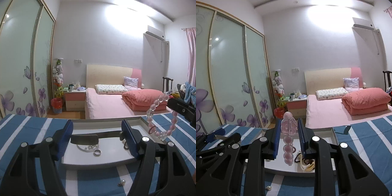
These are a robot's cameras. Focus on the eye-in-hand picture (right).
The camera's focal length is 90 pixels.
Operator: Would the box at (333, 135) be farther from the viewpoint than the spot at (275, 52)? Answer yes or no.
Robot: no
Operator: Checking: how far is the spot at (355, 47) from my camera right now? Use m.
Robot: about 1.758 meters
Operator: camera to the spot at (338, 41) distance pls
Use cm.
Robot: about 181.5 centimeters
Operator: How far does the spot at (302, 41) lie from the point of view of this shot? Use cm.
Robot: about 198.5 centimeters
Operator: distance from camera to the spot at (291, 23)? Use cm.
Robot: about 188.4 centimeters
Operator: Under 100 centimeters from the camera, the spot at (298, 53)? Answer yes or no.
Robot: no
